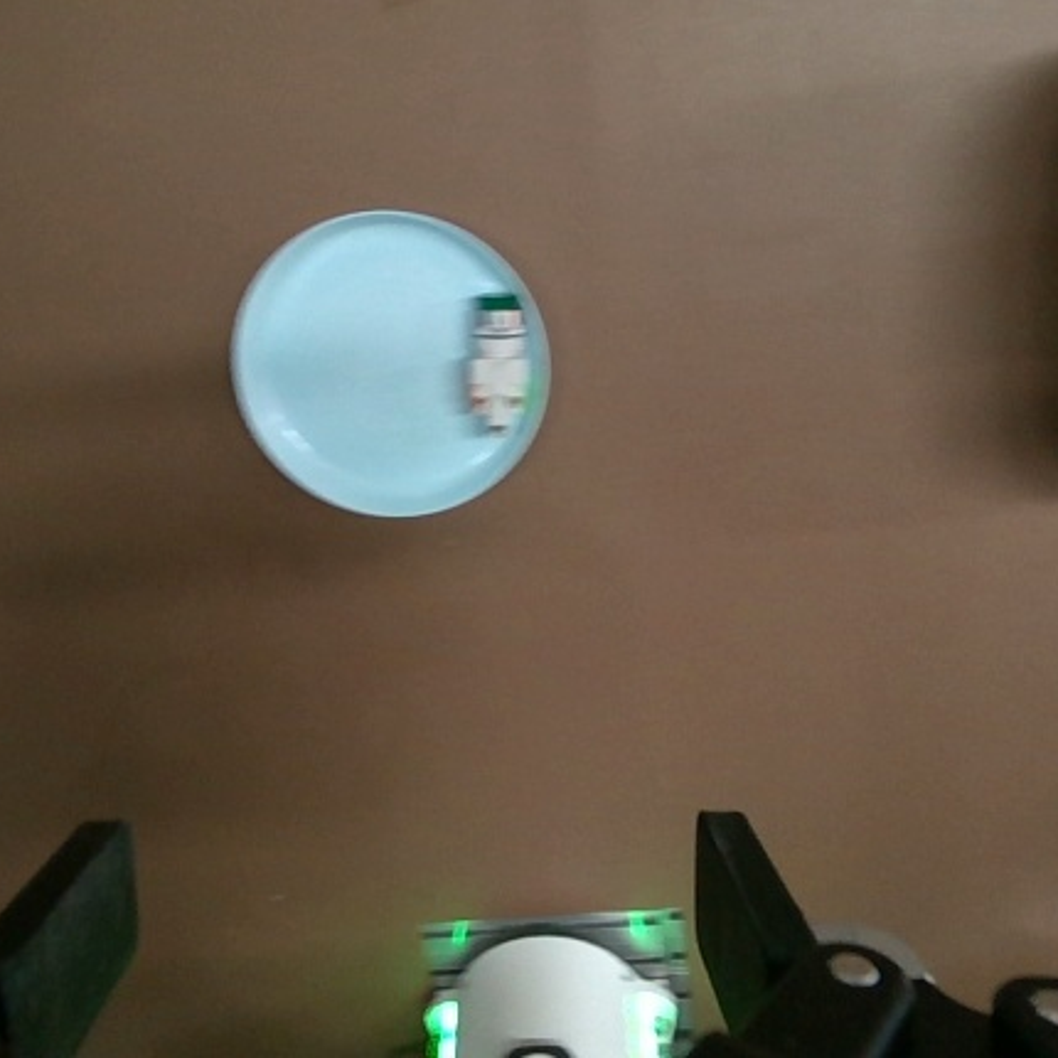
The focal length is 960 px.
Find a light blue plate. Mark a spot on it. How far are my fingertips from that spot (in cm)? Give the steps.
Where the fingertips would meet: pixel (420, 838), depth ~ 16.4 cm
Light blue plate: pixel (355, 318), depth ~ 56.9 cm
Forward = object depth - fingertip depth = 56.9 - 16.4 = 40.5 cm
Right of the fingertips ~ -6.4 cm
Down from the fingertips ~ -15.7 cm
Distance = sqrt(forward**2 + right**2 + down**2) = sqrt(40.5**2 + (-6.4)**2 + (-15.7)**2) = 43.9 cm
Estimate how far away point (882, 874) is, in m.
0.677
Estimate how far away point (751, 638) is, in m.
0.623
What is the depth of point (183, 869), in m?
0.718
